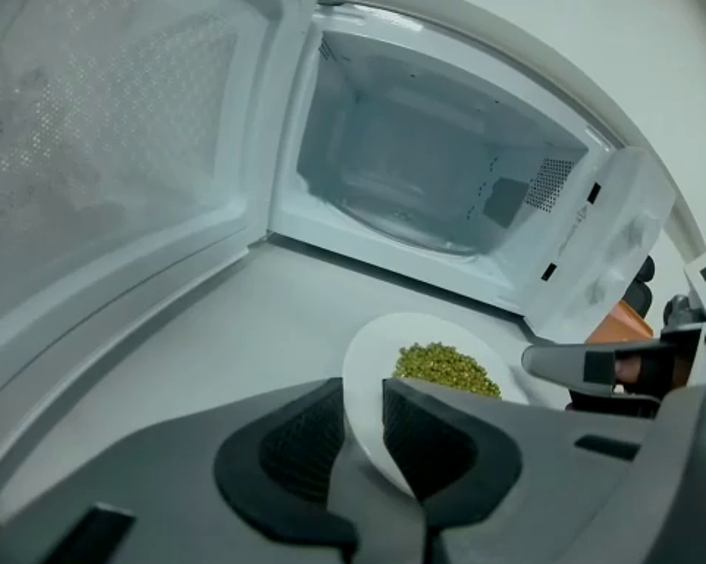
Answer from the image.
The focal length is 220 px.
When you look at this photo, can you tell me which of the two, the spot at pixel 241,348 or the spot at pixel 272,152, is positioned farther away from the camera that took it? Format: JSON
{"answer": "spot at pixel 272,152"}
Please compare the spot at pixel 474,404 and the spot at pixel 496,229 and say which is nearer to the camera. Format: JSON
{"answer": "spot at pixel 474,404"}
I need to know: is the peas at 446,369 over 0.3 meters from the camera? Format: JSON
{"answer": false}
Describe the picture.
A gripper reaches toward a white plate of green peas in front of an open, empty white microwave.
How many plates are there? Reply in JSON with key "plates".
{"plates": 1}
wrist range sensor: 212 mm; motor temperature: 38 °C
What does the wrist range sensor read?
The wrist range sensor reads 212 mm.
